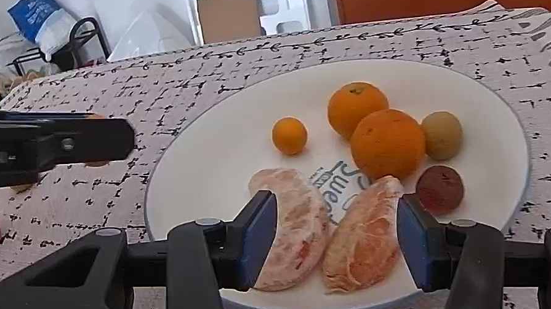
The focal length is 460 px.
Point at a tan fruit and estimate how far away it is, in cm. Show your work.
Position in the image: (442, 136)
Edge pixels: (424, 140), (463, 131)
Size in pixels = sqrt((463 - 424)^2 + (140 - 131)^2) = 40 px
Real size ≈ 2.3 cm
Depth = focal length * real size / size in pixels = 460 * 2.3 / 40 = 26.4 cm
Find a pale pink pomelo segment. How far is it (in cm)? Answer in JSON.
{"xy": [294, 240], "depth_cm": 20.7}
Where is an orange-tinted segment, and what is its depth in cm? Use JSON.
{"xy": [365, 240], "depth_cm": 20.1}
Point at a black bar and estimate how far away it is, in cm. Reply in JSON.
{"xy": [119, 139], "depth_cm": 16.5}
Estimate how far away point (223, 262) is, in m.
0.088
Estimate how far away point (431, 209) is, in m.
0.222
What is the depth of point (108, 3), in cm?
178.2
